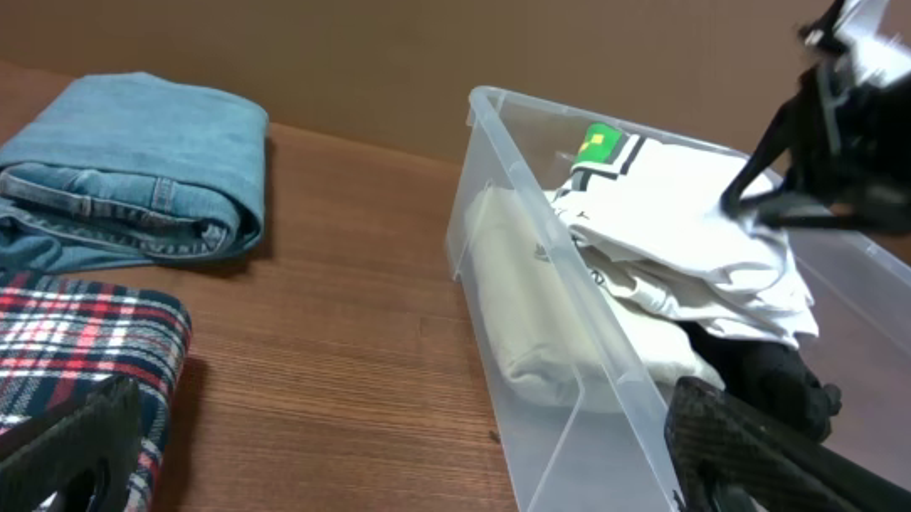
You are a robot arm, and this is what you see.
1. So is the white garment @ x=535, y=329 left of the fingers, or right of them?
right
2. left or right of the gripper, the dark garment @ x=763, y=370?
right
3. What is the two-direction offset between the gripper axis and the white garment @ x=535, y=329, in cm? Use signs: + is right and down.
6.7, 11.2
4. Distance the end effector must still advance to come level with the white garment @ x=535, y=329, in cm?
16.2
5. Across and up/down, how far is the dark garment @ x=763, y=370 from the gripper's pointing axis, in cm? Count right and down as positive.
20.2, 14.5
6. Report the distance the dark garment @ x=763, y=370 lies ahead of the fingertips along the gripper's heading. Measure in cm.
16.7
